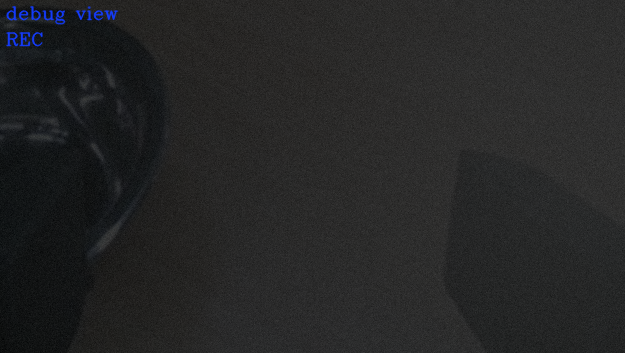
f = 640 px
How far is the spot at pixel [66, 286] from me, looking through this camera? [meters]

Approximately 0.09 m.

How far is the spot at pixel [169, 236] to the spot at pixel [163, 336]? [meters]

Just about 0.04 m.

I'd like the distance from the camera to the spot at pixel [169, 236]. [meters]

Around 0.22 m.

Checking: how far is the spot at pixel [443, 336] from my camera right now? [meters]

0.20 m.

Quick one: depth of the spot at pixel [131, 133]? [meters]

I'd estimate 0.21 m.

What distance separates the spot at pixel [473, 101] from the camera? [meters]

Somewhere near 0.26 m.

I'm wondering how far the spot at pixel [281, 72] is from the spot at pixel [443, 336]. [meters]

Roughly 0.13 m.

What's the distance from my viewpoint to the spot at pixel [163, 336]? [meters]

I'd estimate 0.20 m.

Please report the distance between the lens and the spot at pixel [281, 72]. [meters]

I'd estimate 0.27 m.

